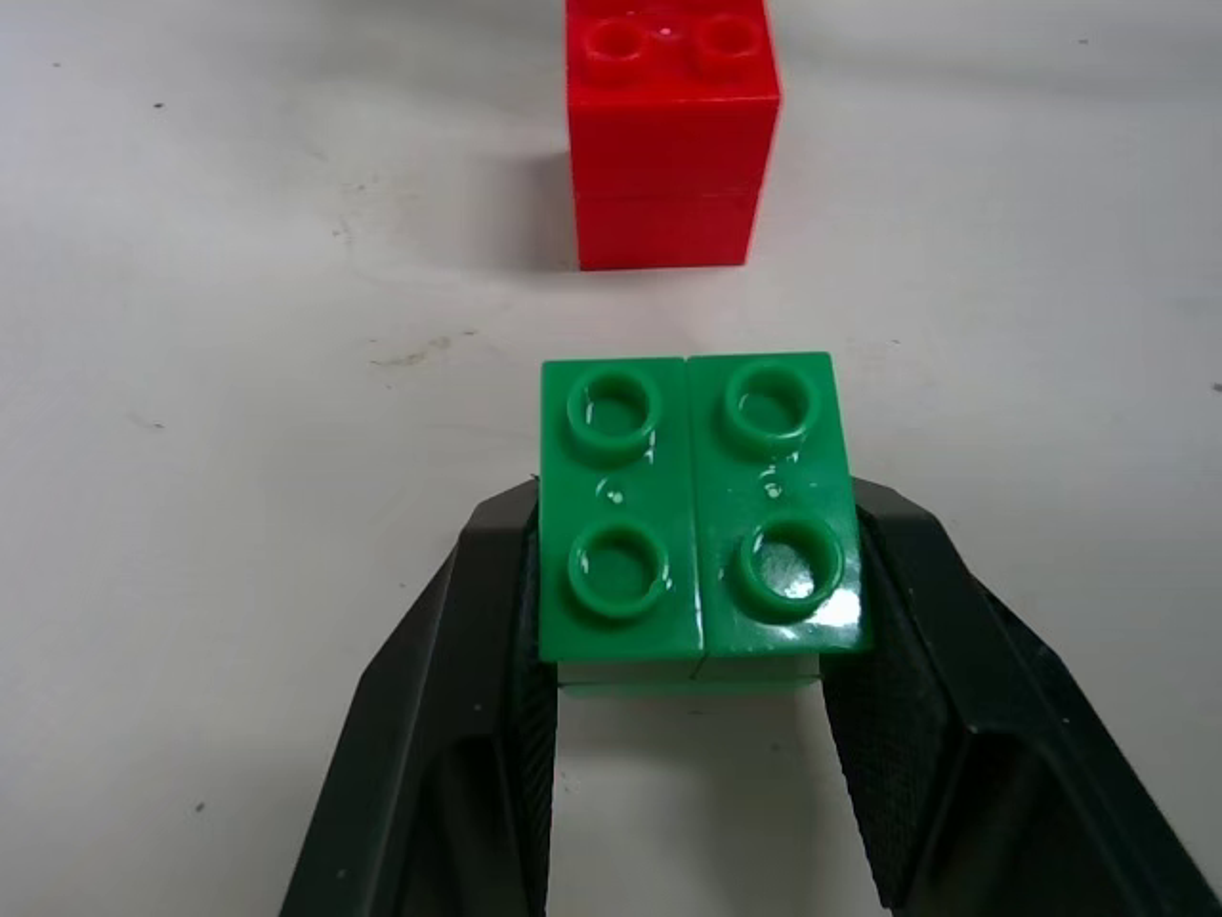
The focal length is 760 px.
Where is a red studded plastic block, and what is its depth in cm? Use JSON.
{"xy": [673, 130], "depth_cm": 10.7}
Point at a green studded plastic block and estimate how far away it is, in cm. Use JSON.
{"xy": [682, 512], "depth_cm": 7.7}
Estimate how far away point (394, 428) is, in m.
0.12
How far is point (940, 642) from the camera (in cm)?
6.4
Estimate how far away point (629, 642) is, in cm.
7.3
